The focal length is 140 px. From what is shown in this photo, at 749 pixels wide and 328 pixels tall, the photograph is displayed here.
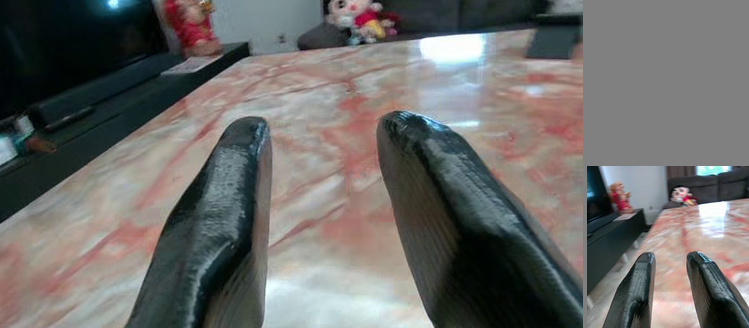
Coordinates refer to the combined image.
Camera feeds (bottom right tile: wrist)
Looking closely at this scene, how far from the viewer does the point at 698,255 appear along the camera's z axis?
0.089 metres

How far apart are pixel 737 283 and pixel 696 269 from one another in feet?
0.718

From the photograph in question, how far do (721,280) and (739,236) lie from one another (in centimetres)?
41.7

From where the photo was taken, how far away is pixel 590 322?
104.6cm

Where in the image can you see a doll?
(681, 193)

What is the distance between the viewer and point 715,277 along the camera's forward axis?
6.5cm

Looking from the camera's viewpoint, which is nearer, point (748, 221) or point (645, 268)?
point (645, 268)

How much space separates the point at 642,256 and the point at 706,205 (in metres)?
0.870

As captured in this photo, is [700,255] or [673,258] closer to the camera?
[700,255]

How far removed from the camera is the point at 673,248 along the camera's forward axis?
0.422 metres

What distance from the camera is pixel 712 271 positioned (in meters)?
0.069

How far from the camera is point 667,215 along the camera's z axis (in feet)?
2.667

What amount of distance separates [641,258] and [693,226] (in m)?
0.511

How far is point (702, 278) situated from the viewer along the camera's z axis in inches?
2.64

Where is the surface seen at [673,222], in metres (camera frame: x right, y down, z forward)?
(0.025, -0.116, 0.657)

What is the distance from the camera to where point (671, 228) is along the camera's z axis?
595 mm

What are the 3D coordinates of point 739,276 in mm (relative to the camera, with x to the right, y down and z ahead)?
(138, 58, 273)

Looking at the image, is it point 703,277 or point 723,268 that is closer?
point 703,277
